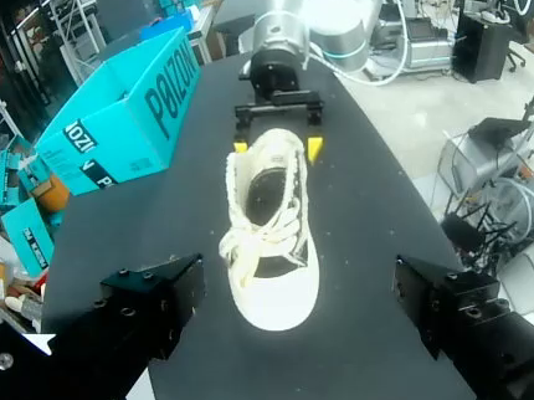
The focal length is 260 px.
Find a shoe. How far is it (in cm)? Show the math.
Position in the image: (267, 247)
Opposite edges: (224, 236), (308, 226)
Span in the image = √((308 − 224)² + (236 − 226)²) = 85 px
True span ≈ 8.3 cm
Depth = focal length × true span ÷ span in the image = 260 × 8.3 ÷ 85 = 25.4 cm
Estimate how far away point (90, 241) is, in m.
0.337
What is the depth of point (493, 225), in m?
0.824
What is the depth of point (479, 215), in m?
0.893
